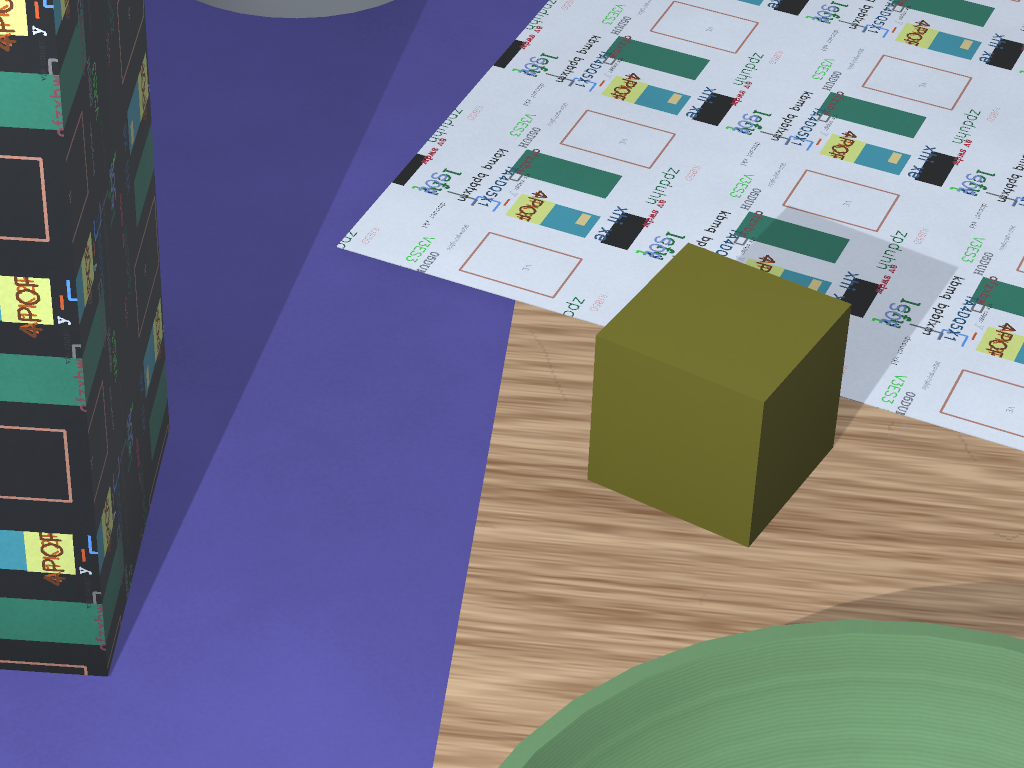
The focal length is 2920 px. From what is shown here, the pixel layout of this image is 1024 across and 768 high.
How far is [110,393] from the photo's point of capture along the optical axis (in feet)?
1.58

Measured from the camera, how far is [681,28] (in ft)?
2.18

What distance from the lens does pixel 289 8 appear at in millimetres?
665

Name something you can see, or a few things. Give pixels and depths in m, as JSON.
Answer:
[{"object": "block", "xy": [717, 392], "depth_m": 0.512}]

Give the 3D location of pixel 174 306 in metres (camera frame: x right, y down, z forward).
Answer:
(-0.067, -0.015, 0.581)

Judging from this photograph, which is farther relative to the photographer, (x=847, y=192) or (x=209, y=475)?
(x=847, y=192)

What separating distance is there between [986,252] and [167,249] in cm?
16.8

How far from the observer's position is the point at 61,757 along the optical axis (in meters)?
0.48

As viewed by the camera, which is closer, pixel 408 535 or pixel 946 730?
pixel 946 730

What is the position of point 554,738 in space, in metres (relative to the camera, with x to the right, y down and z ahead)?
(0.006, 0.053, 0.437)

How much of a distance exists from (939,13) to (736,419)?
194mm

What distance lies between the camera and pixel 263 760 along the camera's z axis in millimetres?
486

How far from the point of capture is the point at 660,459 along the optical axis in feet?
1.73

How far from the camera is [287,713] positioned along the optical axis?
49.4cm

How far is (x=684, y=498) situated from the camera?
53.0cm

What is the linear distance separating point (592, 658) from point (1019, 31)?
9.13 inches

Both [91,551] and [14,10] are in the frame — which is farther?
[91,551]
